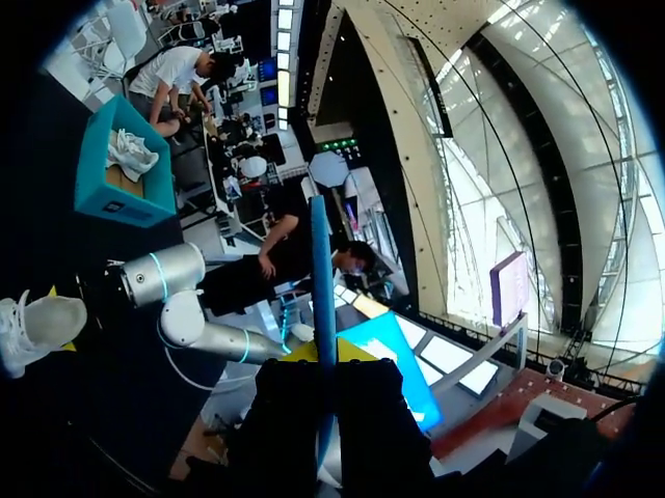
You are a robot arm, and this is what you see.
Out of the point at (475, 97) and the point at (408, 299), the one further from the camera is the point at (408, 299).
Comparing the point at (377, 347) and the point at (369, 182), the smaller distance from the camera belongs to the point at (377, 347).
The range from the camera to the point at (280, 101) is 5.65 m.
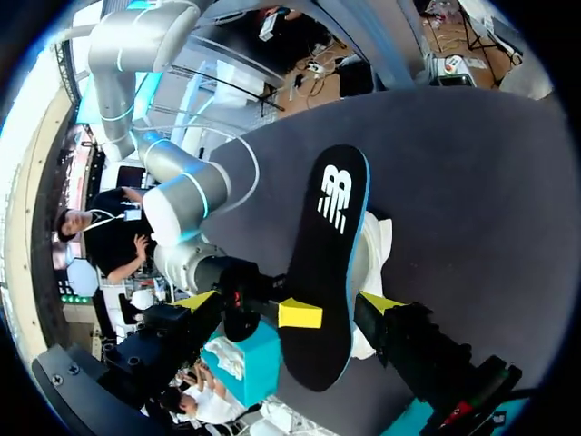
Out of the shoe at (374, 246) and the point at (347, 147), the one further from the camera is the shoe at (374, 246).
Comparing the insole at (331, 236) and the point at (380, 175), the smaller distance from the camera belongs to the insole at (331, 236).
The range from the camera to the point at (290, 376) is 0.46 m.
